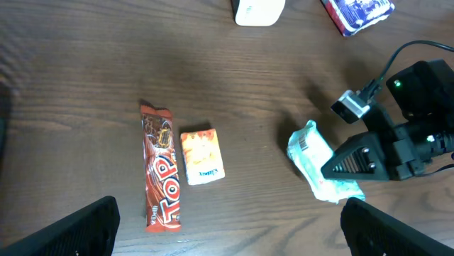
the white barcode scanner near <256, 13> fingertip range:
41.1 centimeters.
